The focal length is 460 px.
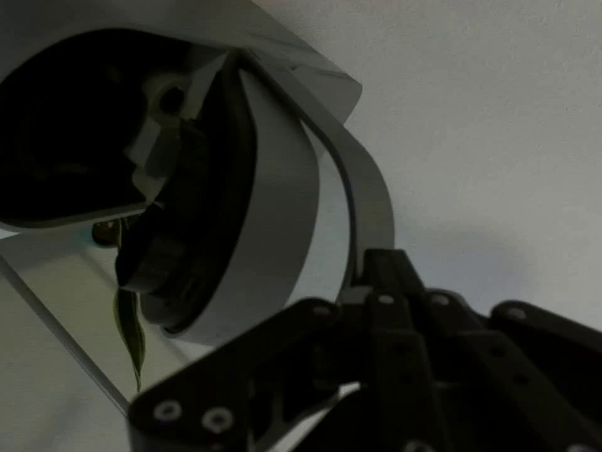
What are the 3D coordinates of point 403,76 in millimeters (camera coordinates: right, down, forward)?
(156, -228, 702)

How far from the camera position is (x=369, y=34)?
2.341 feet

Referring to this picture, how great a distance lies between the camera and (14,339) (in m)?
1.05

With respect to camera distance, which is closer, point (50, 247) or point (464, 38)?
point (464, 38)

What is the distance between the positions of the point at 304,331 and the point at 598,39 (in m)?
0.64

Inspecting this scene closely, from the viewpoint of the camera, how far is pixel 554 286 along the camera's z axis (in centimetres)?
66.5

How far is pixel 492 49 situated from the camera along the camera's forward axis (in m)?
0.63

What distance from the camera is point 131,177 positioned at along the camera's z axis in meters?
0.27

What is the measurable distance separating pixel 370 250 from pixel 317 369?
0.184ft

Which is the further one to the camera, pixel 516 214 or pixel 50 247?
pixel 50 247

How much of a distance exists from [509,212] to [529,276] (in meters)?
0.10

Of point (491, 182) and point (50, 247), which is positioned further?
point (50, 247)

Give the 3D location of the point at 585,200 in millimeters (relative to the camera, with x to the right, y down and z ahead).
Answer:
(382, -34, 614)

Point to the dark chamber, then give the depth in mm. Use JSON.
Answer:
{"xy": [55, 138], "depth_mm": 213}

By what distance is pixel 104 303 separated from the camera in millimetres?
1207

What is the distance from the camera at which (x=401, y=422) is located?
0.07 m

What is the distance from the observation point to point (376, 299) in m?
0.13
